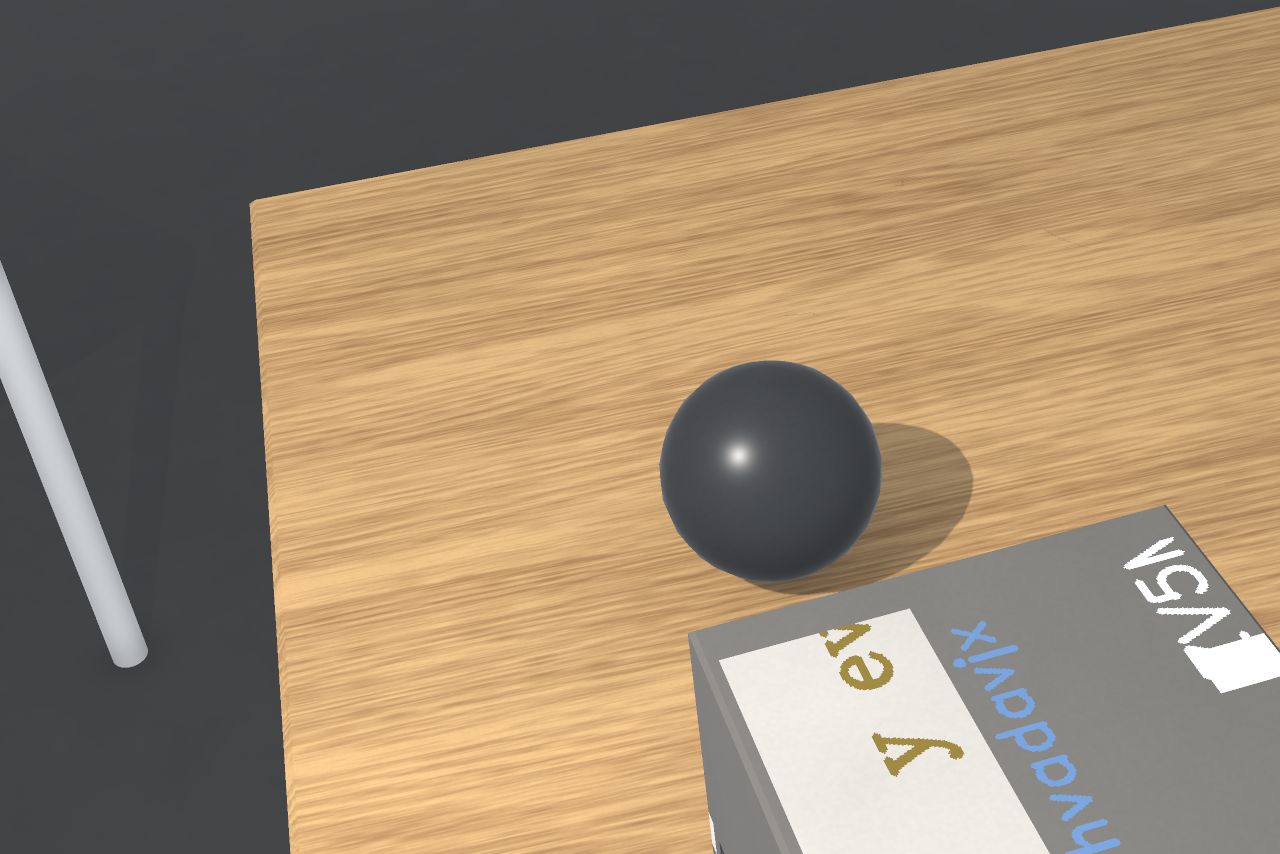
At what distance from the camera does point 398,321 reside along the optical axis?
44.4 centimetres

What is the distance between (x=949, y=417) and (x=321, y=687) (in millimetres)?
145

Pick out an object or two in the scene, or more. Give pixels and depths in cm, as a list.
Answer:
- ball (770, 471): 33.3 cm

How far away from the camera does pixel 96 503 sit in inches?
63.76

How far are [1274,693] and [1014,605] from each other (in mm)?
35

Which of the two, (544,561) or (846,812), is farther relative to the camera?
(544,561)

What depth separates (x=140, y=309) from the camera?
73.07 inches

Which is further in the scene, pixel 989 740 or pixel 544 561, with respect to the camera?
pixel 544 561

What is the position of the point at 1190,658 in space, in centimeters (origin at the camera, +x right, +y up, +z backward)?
(7.0, -3.0, -23.4)

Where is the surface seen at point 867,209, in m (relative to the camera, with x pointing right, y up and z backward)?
(0.057, 0.055, -0.462)

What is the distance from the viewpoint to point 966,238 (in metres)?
0.448

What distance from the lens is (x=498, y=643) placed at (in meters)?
0.355

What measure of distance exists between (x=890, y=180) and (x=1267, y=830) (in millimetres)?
282

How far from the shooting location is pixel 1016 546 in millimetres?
253

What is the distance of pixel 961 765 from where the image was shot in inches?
8.83

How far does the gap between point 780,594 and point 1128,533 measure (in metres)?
0.114

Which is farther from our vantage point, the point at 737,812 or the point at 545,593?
the point at 545,593

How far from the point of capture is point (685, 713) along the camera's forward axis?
33.6 cm
